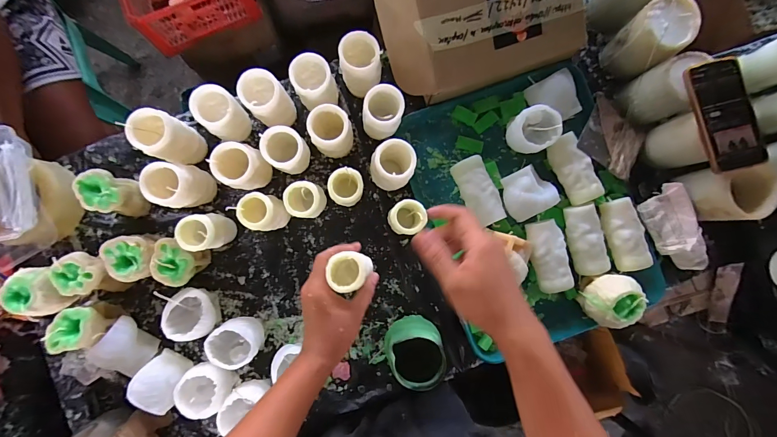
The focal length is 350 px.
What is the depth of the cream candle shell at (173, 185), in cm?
53.4
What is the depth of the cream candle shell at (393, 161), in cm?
54.8
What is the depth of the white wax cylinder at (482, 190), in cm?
58.2
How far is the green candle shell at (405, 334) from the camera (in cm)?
53.9
